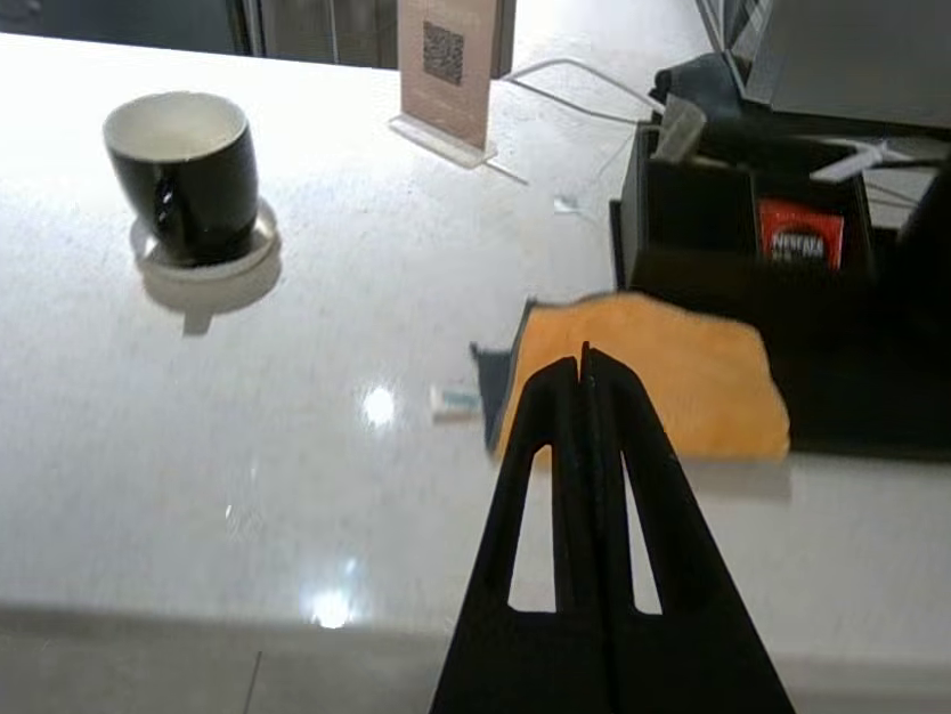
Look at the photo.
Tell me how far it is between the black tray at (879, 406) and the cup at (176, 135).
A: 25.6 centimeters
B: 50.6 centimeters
B: 50.6 centimeters
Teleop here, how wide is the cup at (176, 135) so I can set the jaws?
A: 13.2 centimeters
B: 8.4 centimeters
B: 8.4 centimeters
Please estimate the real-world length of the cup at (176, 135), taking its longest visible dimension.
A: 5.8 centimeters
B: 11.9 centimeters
B: 11.9 centimeters
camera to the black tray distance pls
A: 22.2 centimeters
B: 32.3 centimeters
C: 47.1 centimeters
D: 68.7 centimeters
C: 47.1 centimeters
